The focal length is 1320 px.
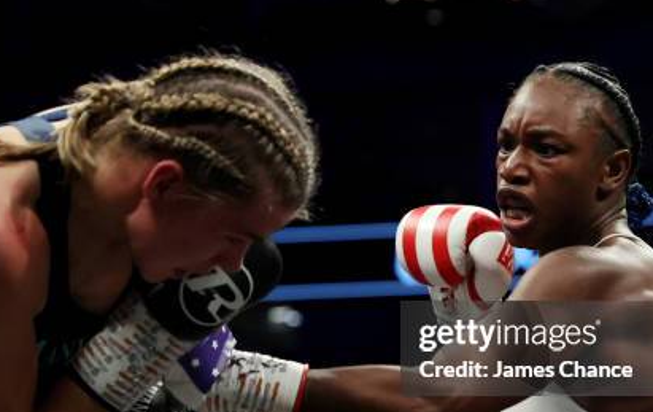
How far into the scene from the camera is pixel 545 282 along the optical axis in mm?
2073

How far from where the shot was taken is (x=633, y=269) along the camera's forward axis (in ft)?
6.85

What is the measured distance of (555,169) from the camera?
7.21ft

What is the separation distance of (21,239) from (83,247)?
13cm

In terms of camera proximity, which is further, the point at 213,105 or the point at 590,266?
the point at 590,266

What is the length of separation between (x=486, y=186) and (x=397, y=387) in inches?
93.0

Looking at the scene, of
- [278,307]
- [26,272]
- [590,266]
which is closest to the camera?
[26,272]

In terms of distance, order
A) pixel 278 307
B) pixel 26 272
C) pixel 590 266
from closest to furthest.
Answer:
pixel 26 272
pixel 590 266
pixel 278 307

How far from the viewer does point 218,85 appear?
1.65 m

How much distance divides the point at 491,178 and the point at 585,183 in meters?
2.20

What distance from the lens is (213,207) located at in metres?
1.64

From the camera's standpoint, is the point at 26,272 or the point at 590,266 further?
the point at 590,266

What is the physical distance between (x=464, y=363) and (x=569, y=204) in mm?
354

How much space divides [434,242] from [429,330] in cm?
20

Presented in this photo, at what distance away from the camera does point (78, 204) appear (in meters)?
1.66

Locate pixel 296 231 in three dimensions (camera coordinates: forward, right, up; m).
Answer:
(4.24, -0.10, -0.08)

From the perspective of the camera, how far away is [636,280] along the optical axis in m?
2.07

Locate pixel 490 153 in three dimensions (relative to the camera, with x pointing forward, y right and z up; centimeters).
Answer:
(445, 55, 18)

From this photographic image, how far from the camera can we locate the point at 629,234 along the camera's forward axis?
2212mm

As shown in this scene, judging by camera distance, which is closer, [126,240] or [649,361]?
[126,240]

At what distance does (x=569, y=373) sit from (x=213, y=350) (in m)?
0.57

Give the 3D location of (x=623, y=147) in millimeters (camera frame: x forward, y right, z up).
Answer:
(2255, 505, 100)

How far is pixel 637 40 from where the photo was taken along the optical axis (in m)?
4.61
